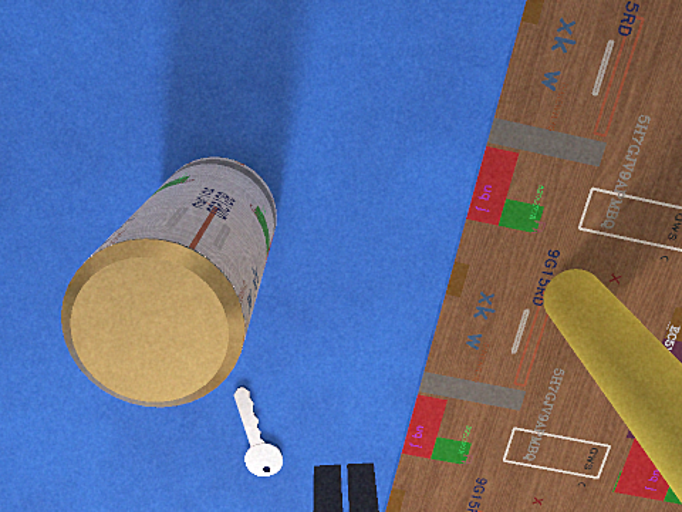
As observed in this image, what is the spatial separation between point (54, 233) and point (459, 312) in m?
0.84

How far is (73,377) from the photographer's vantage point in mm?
366

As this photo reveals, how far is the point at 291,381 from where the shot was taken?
368 mm

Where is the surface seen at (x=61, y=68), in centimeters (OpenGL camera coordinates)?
(-12.0, 8.0, -32.1)

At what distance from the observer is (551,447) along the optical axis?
119.4 centimetres

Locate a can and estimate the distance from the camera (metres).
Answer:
(174, 288), 0.209 metres

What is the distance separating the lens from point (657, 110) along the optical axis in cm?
102.9

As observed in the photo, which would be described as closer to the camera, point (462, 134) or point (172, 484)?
point (462, 134)

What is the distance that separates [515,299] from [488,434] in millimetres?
232

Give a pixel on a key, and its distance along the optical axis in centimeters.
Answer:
(259,445), 37.5 centimeters

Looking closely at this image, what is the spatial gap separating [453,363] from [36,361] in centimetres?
85.4

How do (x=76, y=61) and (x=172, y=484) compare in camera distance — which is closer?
(x=76, y=61)

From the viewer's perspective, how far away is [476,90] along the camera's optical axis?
1.066 feet

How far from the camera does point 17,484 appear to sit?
385mm

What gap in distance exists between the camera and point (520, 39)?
3.277 feet

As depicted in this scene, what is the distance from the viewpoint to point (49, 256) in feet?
1.14

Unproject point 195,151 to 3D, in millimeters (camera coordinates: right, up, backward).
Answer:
(-65, 46, -332)

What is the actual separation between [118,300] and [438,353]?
96.4cm

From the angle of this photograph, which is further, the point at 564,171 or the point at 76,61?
the point at 564,171
